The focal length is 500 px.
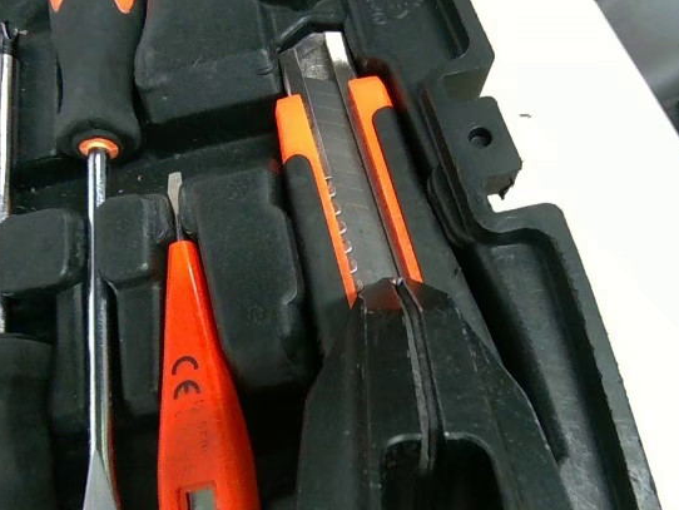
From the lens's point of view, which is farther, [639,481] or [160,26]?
[160,26]

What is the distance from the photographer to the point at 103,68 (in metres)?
0.129

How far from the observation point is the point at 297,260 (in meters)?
0.104

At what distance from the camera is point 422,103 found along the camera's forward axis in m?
0.113

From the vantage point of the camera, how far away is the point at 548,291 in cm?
9.4

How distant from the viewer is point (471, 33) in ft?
0.376

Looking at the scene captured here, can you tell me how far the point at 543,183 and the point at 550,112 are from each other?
2.3 cm

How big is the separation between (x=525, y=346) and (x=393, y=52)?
3.00 inches

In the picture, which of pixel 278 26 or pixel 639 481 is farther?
pixel 278 26

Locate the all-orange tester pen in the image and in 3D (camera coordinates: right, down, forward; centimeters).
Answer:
[202, 431], at (-2.5, 3.3, 9.1)

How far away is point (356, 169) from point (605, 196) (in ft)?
0.216

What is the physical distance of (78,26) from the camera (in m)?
0.133

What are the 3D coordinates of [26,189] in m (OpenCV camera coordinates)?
(-0.082, -0.017, 0.132)

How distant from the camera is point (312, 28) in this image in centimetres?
13.4

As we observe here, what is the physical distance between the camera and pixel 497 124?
0.104 metres

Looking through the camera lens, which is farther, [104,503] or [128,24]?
[128,24]

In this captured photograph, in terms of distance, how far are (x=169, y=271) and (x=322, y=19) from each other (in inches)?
3.10

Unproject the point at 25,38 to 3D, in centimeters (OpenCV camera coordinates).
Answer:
(-9.0, -6.2, 14.6)
